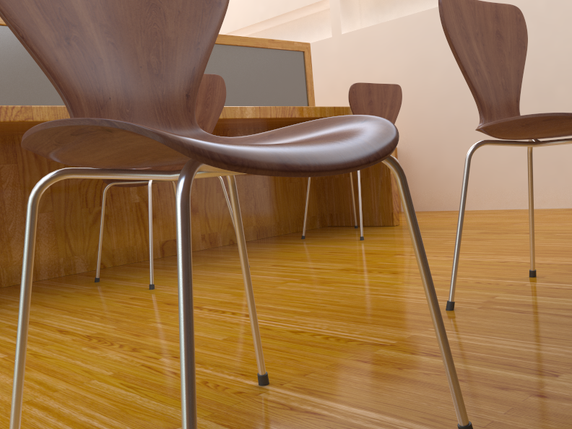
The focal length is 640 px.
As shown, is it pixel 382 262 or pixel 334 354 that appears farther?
pixel 382 262

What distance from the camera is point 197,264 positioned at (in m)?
2.50

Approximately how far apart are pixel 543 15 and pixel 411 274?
218 cm

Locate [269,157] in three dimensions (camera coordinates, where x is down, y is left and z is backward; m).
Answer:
(-0.05, 0.01, -0.56)

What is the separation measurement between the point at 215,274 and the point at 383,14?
2.81 m

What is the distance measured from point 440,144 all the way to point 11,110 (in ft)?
8.76

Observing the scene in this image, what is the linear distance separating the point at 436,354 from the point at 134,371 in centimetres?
54

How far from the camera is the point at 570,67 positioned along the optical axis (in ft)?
11.0

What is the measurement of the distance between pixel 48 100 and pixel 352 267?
1.38 m

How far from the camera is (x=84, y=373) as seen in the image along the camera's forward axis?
45.6 inches

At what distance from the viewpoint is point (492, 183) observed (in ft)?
12.2

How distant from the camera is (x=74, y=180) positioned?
2546 mm

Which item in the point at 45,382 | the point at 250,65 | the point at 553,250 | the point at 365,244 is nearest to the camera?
the point at 45,382

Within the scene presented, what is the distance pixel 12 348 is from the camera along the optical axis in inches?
54.9

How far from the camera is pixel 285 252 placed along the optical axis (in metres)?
2.64

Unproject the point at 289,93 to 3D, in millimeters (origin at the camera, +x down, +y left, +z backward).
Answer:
(-652, -20, -3480)

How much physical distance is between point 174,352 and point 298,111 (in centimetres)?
174

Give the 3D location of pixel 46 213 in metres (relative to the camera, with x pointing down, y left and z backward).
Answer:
(0.00, 0.93, -2.46)

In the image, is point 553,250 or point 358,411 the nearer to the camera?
point 358,411

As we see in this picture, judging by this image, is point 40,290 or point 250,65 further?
point 250,65

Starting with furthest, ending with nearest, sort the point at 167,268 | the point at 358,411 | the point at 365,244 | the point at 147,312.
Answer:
the point at 365,244 > the point at 167,268 > the point at 147,312 > the point at 358,411

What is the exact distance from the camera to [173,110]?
85 centimetres

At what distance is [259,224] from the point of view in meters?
3.25
